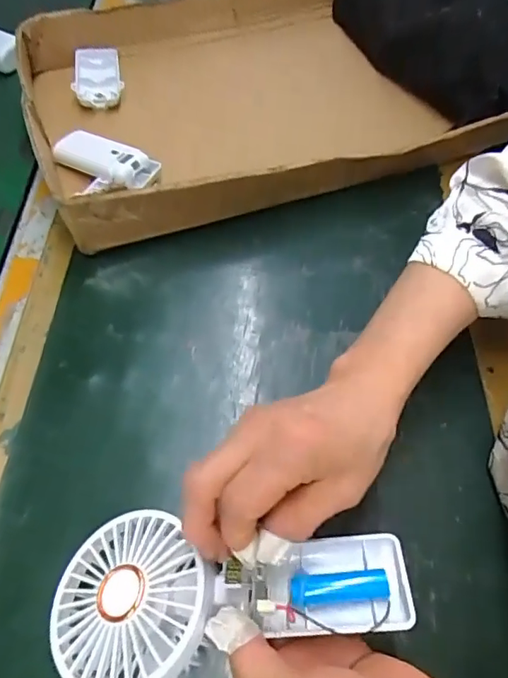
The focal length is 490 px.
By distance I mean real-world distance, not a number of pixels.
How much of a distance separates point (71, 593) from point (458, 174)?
357 millimetres

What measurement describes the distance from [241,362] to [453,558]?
19.4 cm

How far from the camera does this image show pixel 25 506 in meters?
0.321

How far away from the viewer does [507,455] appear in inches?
12.51

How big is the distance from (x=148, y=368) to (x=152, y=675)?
0.201 m

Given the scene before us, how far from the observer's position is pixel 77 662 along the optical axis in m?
0.240

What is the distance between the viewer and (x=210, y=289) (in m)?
0.416

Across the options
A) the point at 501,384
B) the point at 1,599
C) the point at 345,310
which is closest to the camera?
the point at 1,599

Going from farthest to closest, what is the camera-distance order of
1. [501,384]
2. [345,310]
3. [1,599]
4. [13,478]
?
[345,310] > [501,384] > [13,478] > [1,599]

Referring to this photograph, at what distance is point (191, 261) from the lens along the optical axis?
42.6 cm

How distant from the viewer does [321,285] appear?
1.364 ft

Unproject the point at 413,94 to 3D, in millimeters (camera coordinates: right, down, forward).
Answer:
(178, -273, 552)

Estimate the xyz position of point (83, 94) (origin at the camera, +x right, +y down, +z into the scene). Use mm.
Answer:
(-181, -259, 524)

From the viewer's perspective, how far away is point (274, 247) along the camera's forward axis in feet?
1.422

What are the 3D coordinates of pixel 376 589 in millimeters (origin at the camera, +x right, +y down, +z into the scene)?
(62, 126, 249)

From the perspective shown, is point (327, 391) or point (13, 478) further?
point (13, 478)

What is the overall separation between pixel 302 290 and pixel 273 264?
3.7 cm

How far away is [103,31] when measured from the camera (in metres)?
0.563

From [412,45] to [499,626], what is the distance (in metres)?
0.540

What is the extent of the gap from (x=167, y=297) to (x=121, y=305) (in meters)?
0.037

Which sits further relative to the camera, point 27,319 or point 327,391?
point 27,319

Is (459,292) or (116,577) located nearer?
(116,577)

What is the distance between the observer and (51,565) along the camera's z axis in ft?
1.008
